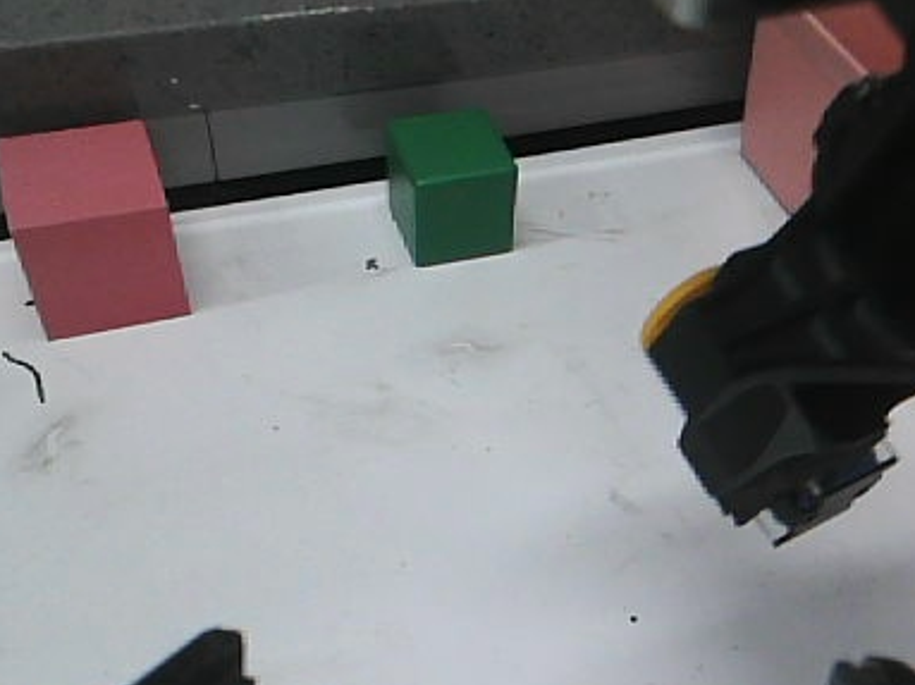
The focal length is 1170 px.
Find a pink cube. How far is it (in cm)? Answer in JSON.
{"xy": [84, 201], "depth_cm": 46.2}
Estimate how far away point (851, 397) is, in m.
0.28
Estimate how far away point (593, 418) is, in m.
0.50
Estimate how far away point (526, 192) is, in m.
0.59
